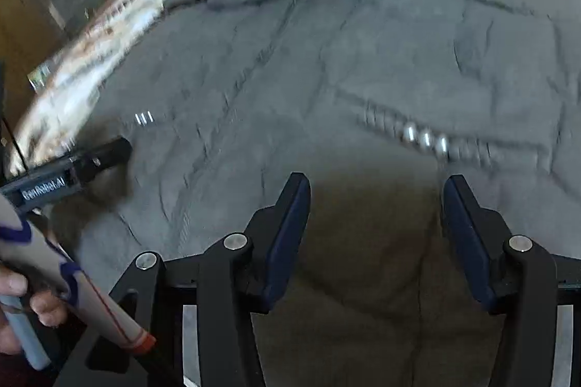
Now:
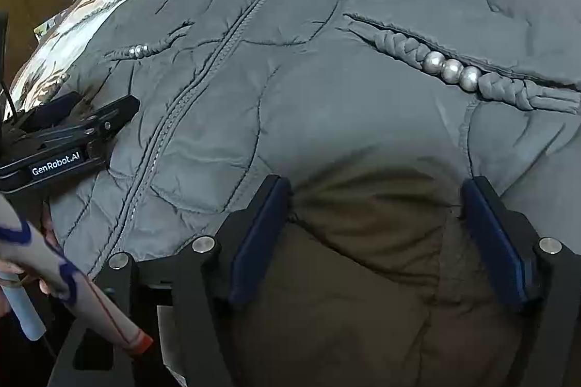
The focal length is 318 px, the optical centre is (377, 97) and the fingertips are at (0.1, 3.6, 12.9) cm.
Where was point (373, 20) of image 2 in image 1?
[356, 94]
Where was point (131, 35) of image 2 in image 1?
[134, 102]
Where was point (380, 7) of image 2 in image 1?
[361, 79]
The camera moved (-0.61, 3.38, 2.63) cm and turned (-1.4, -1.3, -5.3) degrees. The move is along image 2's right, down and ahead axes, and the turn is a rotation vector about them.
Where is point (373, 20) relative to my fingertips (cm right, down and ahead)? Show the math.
Same point in image 1: (356, 94)
Lens distortion: small
Without the rotation = (356, 94) rotated by (1.4, 1.3, 5.3) degrees = (364, 85)
Disparity in y = 85 − 20 = 65 px
Pixels from centre = 85 − 97 = -12 px
Depth = (focal length × move down − pixels from centre × move ahead) ÷ disparity = (318 × 3.38 − (-12) × 2.63) ÷ 65 = (1074.84 − (-31.56)) ÷ 65 = 1106.4 ÷ 65 = 17.0 cm
Right of the camera = (x − centre x) × depth ÷ focal length = (373 − 377) × 17.0 ÷ 318 = -0.2 cm
Down from the camera = (y − centre y) × depth ÷ focal length = (20 − 97) × 17.0 ÷ 318 = -4.1 cm
Offset = (right, down, depth) − fingertips = (-0.2, -4.1, 17.0) − (0.1, 3.6, 12.9) = (-0.3, -7.7, 4.1) cm
Would closing now pinch that exact spot? no
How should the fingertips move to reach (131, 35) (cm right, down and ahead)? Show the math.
Same point in image 1: (134, 102)
Lens distortion: too large to triangulate
Depth by eye ≈ 22.7 cm
Right of the camera ≈ -23.1 cm
Down from the camera ≈ -5.8 cm
Offset = (right, down, depth) − fingertips = (-23.1, -5.8, 22.7) − (0.1, 3.6, 12.9) = (-23.2, -9.4, 9.8) cm
Would closing now pinch that exact spot? no
